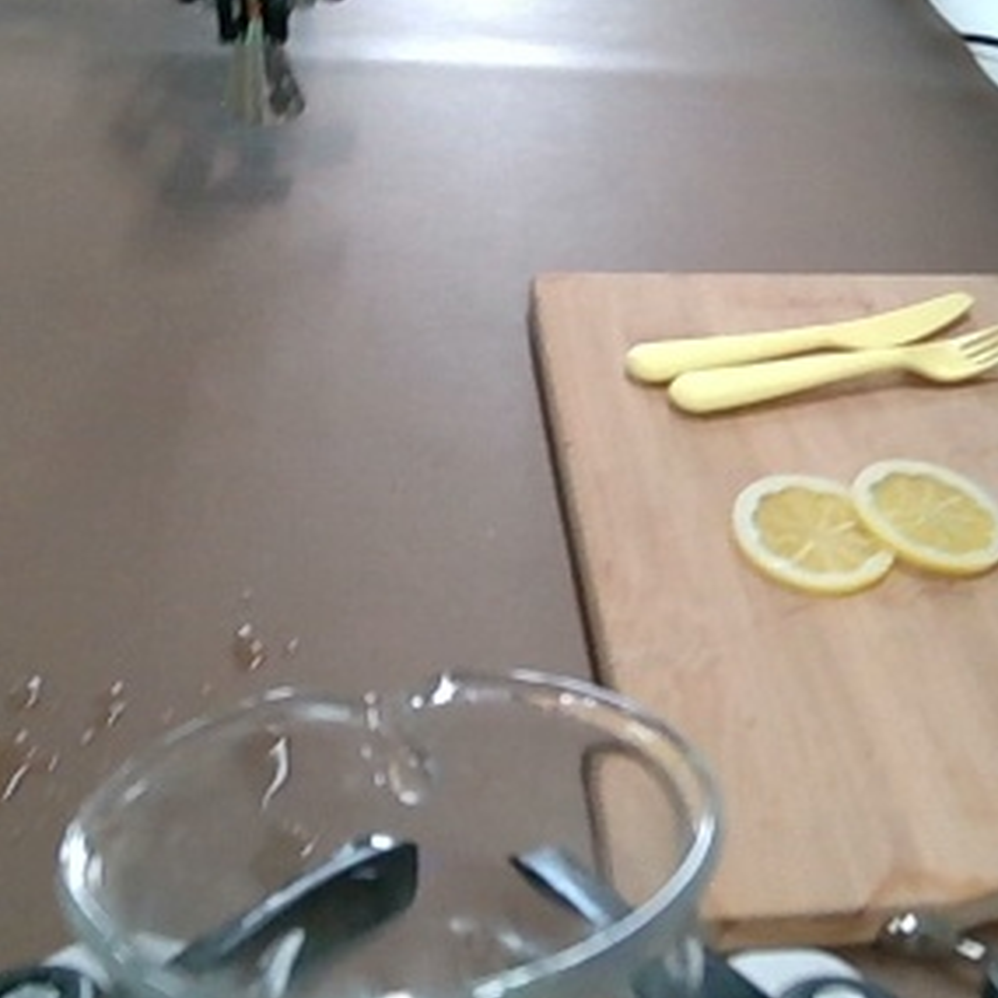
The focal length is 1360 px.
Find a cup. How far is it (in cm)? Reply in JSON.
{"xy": [390, 936], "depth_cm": 14.6}
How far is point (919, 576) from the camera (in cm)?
46.4
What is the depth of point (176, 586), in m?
0.462
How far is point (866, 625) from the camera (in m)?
0.442
